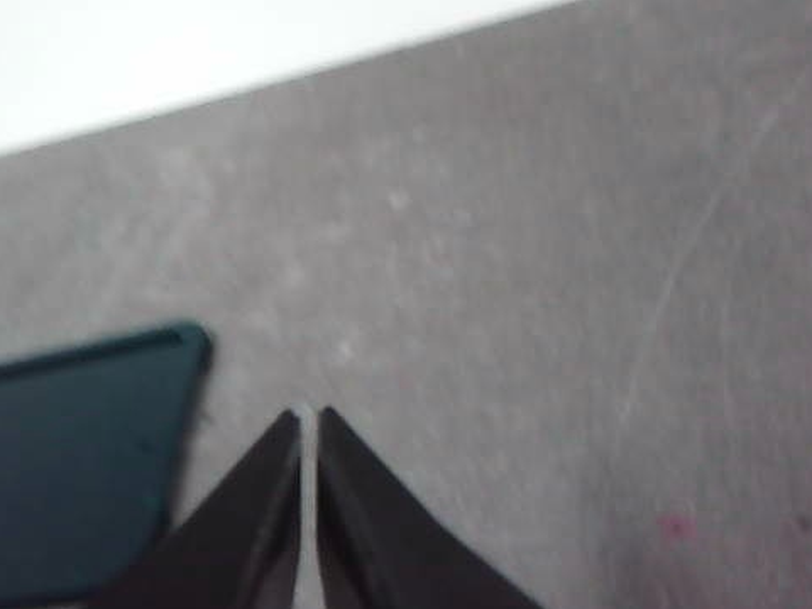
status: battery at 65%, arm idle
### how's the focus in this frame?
Blurry and soft overall.

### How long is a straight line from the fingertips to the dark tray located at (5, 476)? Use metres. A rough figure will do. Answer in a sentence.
The fingertips are 0.30 m from the dark tray located at (5, 476).

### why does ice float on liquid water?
Ice is less dense than liquid water because water expands when it freezes.

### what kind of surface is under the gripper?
A worn grey surface with scratches and a few coloured specks.

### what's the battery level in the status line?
65%

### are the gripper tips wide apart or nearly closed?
They're nearly closed, with just a narrow gap between the tips.

